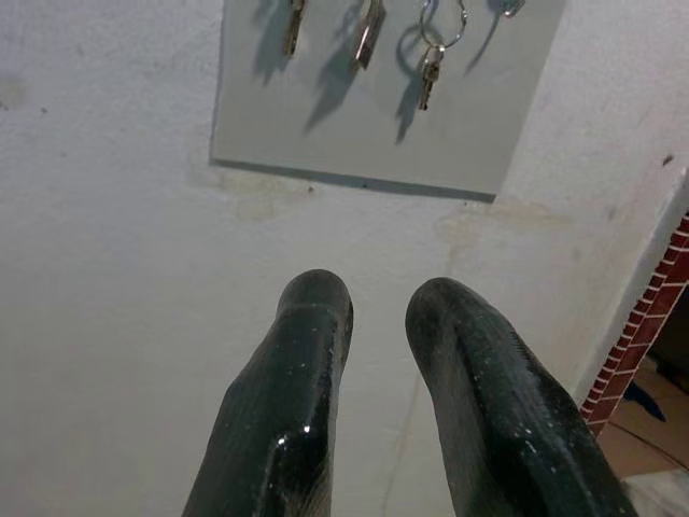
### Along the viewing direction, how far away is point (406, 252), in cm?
47.0 centimeters

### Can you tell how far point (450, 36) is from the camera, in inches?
14.7 inches

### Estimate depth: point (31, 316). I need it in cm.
39.8 centimeters

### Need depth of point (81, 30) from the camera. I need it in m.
0.313 meters

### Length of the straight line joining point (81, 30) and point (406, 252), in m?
0.340 meters

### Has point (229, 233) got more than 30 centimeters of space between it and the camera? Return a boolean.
True

